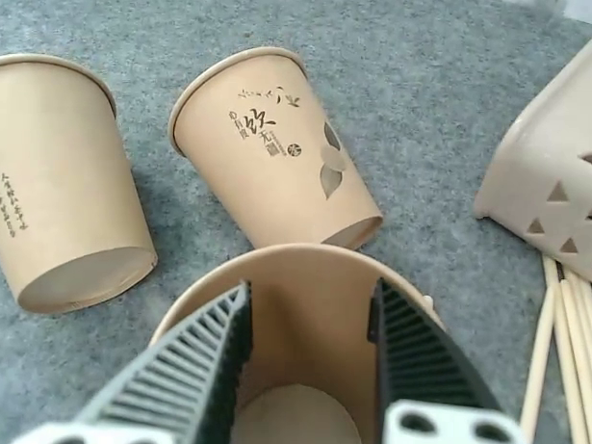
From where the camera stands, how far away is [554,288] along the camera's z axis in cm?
21.9

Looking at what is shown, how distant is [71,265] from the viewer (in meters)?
0.157

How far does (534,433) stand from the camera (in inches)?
7.31

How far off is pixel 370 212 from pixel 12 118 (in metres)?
0.142

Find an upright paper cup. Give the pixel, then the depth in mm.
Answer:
(300, 385), 183 mm

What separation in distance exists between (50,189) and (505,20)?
0.339 metres

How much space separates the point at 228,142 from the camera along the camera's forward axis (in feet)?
0.581

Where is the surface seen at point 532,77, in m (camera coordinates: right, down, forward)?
(0.165, -0.101, 0.304)

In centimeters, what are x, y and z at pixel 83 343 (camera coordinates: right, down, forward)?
(-9.4, 5.3, 19.2)

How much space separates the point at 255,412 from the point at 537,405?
0.123 meters

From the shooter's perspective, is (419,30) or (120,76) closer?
(120,76)

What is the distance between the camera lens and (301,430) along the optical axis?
6.93 inches

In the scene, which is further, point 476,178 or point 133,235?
point 476,178

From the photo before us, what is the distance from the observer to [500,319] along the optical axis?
0.212m

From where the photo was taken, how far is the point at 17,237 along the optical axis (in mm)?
154

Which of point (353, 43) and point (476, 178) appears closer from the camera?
point (476, 178)

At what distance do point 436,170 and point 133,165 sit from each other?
0.570 feet

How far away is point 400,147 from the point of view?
0.863 feet
